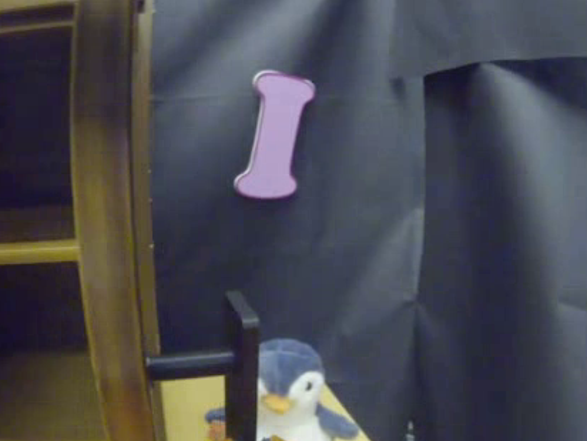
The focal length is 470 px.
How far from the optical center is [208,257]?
97.3 centimetres

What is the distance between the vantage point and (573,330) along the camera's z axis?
0.531m

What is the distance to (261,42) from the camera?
0.908 metres

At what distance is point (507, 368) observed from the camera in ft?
2.185

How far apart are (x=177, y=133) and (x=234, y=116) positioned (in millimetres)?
125

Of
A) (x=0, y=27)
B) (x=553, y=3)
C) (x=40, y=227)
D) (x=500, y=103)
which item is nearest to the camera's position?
(x=0, y=27)

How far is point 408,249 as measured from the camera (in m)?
1.023

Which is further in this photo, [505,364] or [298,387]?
[505,364]

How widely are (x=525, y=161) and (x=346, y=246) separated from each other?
0.497 m

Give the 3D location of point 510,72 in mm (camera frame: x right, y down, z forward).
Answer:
(342, -268, 626)

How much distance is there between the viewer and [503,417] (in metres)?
0.657

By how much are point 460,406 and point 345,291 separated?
1.308 feet

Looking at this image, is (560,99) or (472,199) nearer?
(560,99)

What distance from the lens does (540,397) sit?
1.885 feet

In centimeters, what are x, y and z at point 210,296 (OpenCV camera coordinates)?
(-18.4, 19.0, 98.8)

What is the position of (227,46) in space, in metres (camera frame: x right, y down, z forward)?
(-0.130, -0.420, 0.897)

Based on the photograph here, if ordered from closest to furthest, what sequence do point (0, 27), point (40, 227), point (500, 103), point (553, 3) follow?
1. point (0, 27)
2. point (40, 227)
3. point (553, 3)
4. point (500, 103)

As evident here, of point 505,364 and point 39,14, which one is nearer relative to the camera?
point 39,14

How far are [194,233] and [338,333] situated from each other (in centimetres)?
43.7

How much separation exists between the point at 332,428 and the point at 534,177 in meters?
0.482

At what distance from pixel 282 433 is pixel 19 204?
48.2 centimetres

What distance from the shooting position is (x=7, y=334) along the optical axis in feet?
2.083

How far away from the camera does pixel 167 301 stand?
0.969m
